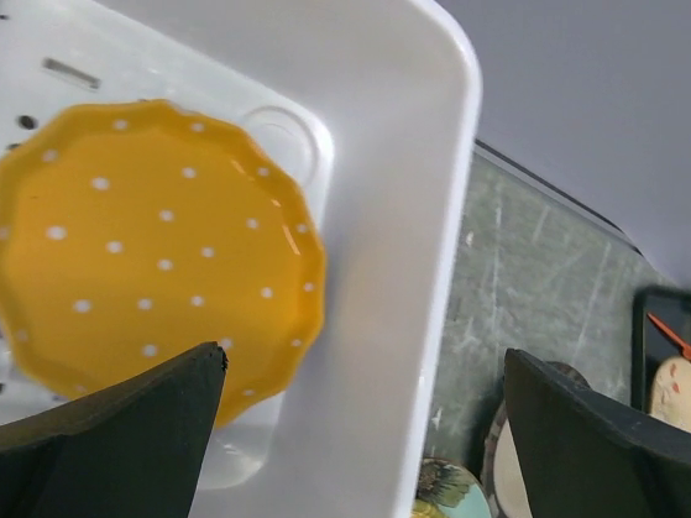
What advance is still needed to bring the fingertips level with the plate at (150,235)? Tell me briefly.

Estimated 127 mm.

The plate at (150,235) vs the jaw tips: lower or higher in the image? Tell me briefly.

In the image, the plate at (150,235) appears higher than the jaw tips.

